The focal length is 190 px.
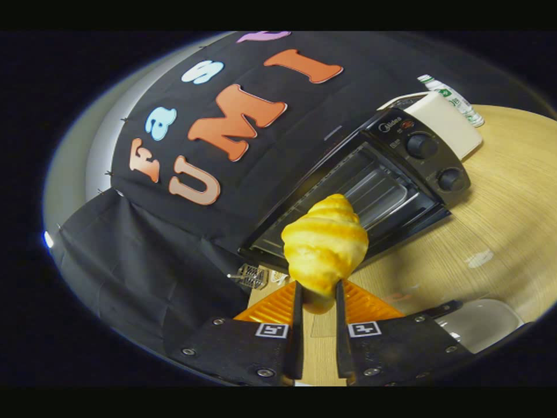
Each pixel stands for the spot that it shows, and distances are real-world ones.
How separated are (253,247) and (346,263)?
0.205 m

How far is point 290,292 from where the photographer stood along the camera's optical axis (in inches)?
4.67

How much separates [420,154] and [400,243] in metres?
0.163

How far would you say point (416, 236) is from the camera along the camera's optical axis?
0.219 m

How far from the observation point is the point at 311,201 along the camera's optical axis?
0.244 meters

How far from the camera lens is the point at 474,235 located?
12.9cm

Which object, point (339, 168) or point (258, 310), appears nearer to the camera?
point (258, 310)

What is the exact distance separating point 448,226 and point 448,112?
0.684 ft

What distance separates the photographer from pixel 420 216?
20.5 centimetres

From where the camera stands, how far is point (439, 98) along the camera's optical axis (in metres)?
0.160

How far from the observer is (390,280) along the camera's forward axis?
0.701 ft

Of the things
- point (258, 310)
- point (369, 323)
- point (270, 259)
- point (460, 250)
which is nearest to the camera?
point (369, 323)

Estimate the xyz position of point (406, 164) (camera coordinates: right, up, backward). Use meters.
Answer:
(0.136, 0.059, -0.168)

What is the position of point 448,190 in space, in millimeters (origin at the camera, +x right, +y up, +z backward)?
(202, 30, -161)

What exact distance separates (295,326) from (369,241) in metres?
0.219

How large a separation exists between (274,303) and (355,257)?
2.98 inches

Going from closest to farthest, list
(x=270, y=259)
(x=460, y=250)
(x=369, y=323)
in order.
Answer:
(x=369, y=323)
(x=460, y=250)
(x=270, y=259)

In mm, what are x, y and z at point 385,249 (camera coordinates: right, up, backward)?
(153, -68, -238)

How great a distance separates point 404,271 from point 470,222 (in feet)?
0.399

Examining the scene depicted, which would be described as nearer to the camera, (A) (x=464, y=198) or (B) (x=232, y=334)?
(B) (x=232, y=334)

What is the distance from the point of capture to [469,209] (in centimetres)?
15.4

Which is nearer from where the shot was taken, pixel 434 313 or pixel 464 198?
pixel 434 313

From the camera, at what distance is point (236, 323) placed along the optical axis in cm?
7.5
